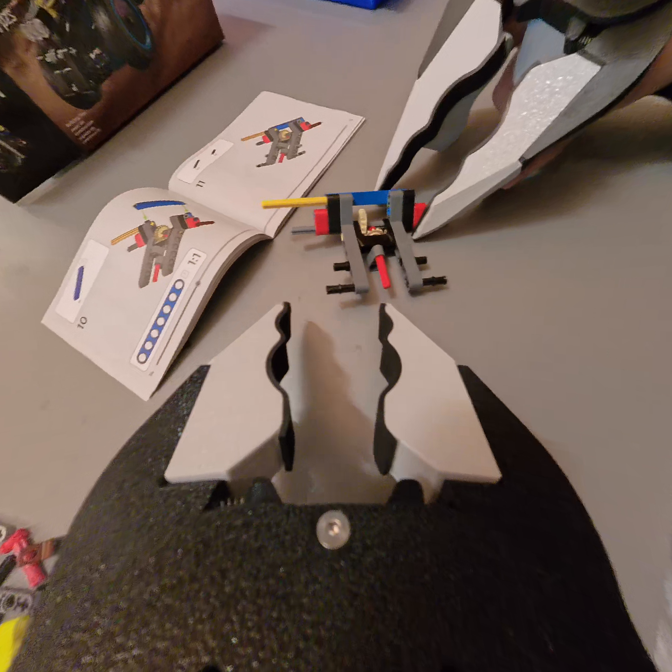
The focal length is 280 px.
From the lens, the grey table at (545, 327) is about 160 mm away.
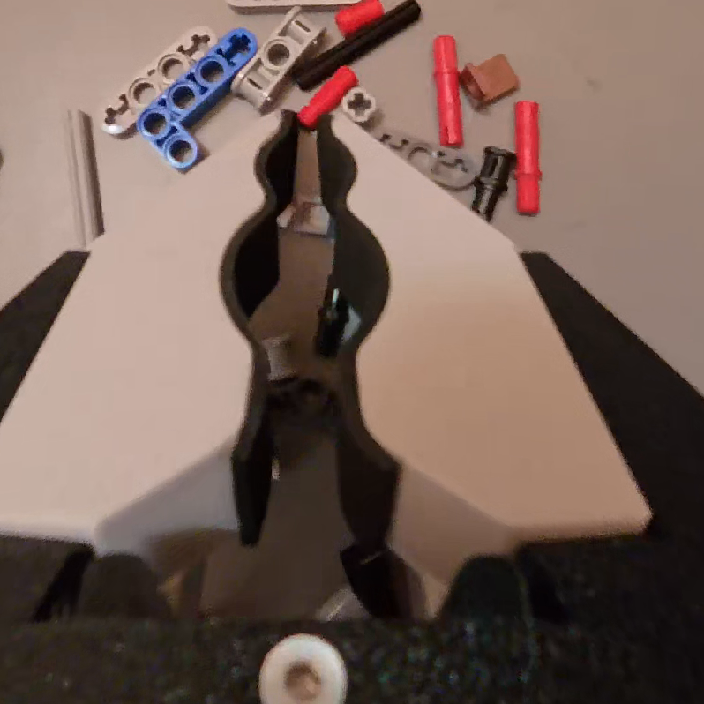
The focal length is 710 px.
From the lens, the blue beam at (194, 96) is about 139 mm away.
